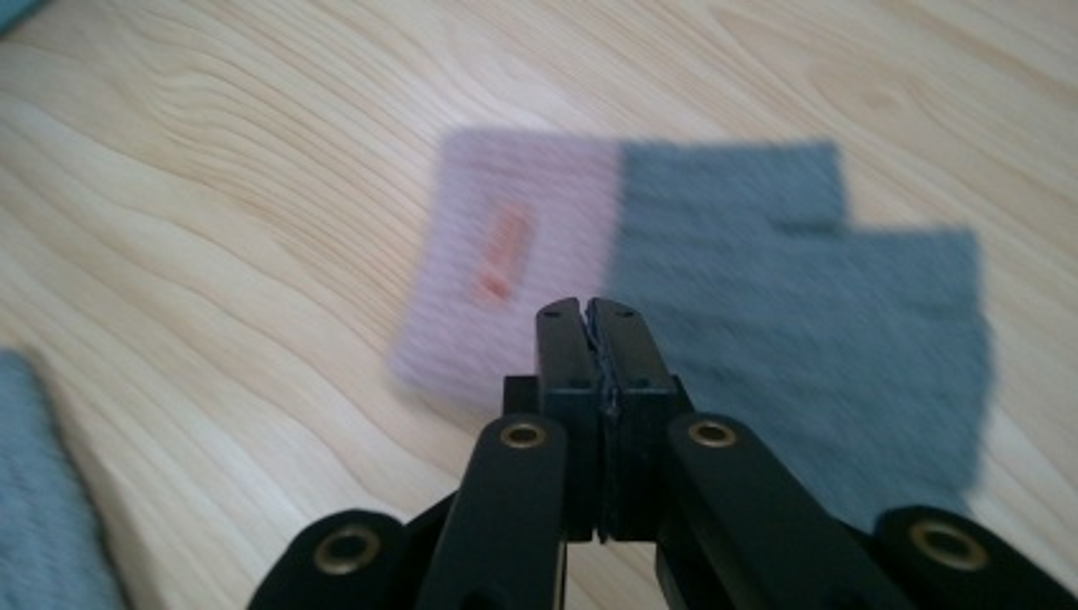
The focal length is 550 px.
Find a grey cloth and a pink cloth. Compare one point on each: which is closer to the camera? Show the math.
Grey cloth: at (54, 565), depth ≈ 14.3 cm
Pink cloth: at (525, 204), depth ≈ 17.3 cm
Comparison: 14.3 < 17.3
Closer to the camera: grey cloth
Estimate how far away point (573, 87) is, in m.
0.185
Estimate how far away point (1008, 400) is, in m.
0.147
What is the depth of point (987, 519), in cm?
13.9
